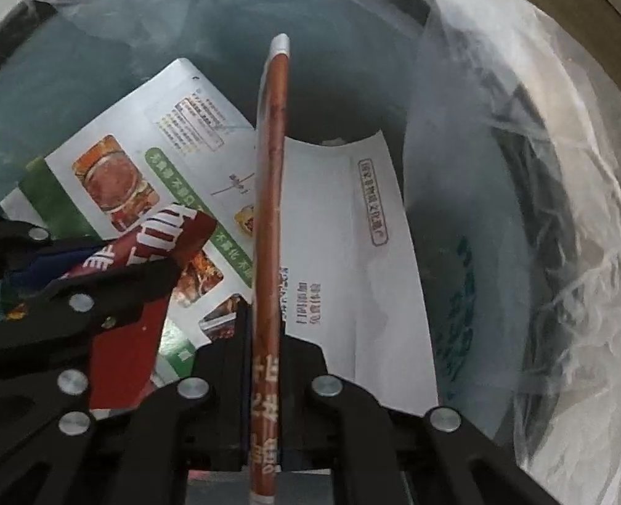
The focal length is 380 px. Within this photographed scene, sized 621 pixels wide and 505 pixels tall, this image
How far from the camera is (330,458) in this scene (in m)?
0.070

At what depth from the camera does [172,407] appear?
66 mm

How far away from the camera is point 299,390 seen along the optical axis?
81 mm

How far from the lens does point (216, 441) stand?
6.6 centimetres

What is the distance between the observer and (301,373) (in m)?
0.086

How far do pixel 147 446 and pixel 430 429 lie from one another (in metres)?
0.053

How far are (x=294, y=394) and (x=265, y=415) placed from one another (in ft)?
0.034

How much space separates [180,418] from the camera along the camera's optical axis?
6.5 centimetres

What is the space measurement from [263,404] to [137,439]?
2.6cm

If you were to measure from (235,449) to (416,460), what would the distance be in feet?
0.122

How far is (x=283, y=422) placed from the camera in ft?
0.238

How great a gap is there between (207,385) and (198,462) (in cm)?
1.7

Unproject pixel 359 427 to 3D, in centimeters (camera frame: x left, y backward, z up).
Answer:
(-1.0, -6.7, -3.3)

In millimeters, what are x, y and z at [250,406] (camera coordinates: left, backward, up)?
(12, -77, -34)

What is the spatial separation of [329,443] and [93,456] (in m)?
0.046

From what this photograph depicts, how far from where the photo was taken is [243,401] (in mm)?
77

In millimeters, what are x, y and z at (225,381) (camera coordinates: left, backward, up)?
(18, -81, -29)

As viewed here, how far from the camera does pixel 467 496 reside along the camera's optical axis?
51 mm
